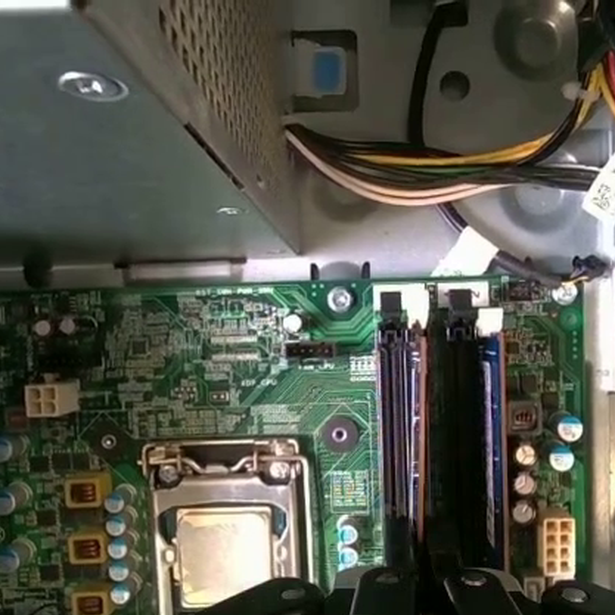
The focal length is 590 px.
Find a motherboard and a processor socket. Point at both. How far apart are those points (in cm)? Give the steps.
Motherboard: pixel (124, 457), depth ≈ 18.8 cm
Processor socket: pixel (232, 505), depth ≈ 18.6 cm
Gap in the image plane ≈ 3.8 cm
Depth gap = 18.8 - 18.6 = 0.2 cm
Distance = √(gap in the image plane² + depth gap²) = √(3.8² + 0.2²) = 3.8 cm
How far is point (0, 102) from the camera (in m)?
0.061
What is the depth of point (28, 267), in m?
0.193
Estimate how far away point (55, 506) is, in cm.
18.9
